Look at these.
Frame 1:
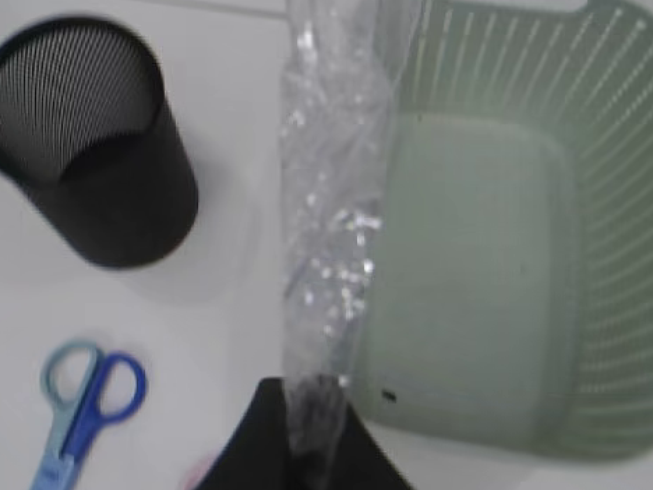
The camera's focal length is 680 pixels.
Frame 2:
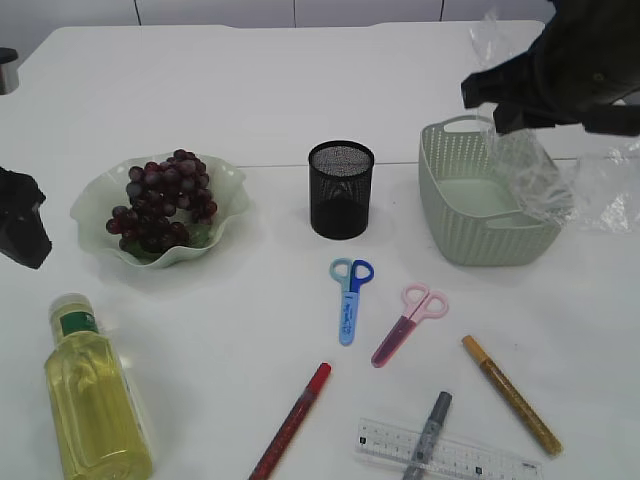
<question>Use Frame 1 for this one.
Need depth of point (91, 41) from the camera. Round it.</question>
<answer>around 0.31 m</answer>
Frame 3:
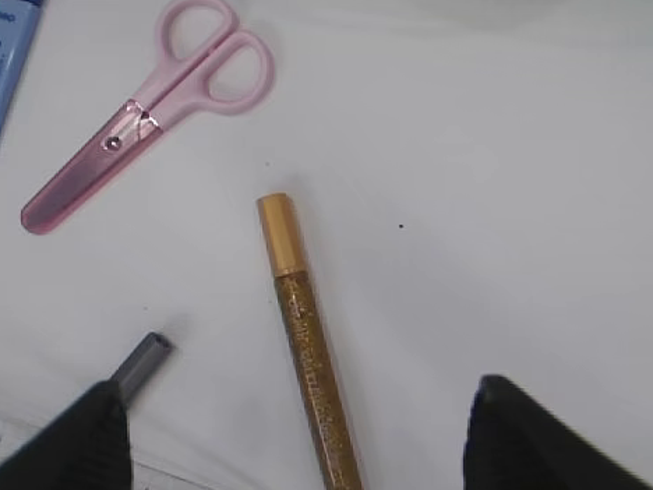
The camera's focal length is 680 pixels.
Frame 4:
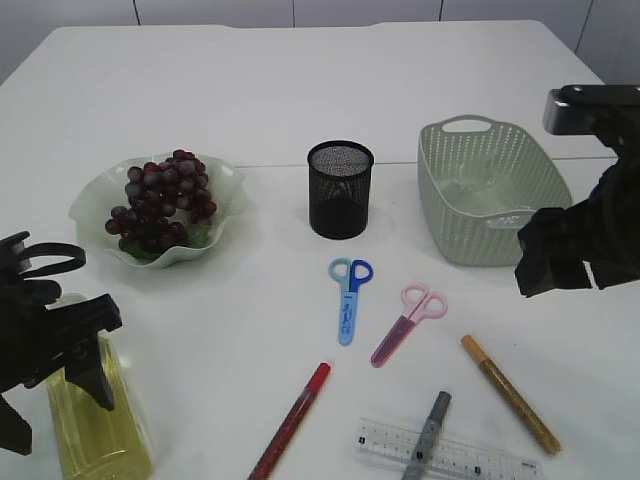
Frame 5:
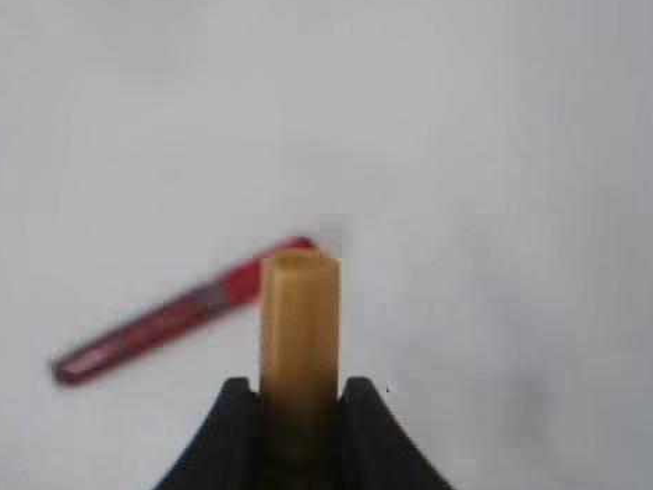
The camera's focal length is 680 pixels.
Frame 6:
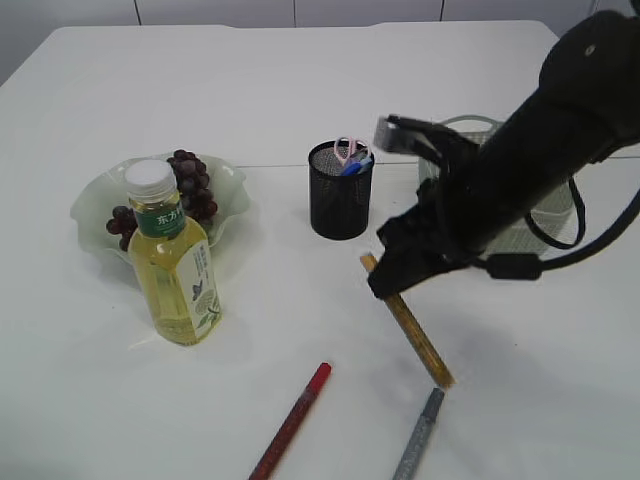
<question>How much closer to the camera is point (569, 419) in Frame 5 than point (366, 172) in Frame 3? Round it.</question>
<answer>0.07 m</answer>
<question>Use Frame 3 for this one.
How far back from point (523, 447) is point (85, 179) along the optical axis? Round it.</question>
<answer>around 0.18 m</answer>
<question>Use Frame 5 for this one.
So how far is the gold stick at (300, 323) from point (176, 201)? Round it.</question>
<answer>around 0.17 m</answer>
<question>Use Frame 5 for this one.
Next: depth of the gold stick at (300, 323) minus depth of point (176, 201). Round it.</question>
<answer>around -0.16 m</answer>
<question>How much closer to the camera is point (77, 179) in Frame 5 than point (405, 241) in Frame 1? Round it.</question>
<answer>0.09 m</answer>
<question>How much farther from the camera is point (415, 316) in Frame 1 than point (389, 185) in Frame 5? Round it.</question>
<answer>0.13 m</answer>
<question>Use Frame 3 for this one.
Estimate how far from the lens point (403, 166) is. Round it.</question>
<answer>around 0.28 m</answer>
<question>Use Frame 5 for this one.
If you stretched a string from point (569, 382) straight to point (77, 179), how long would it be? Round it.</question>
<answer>around 0.20 m</answer>
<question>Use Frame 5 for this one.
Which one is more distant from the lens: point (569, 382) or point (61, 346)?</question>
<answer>point (61, 346)</answer>
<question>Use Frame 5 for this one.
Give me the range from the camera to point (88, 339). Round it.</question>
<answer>around 0.29 m</answer>
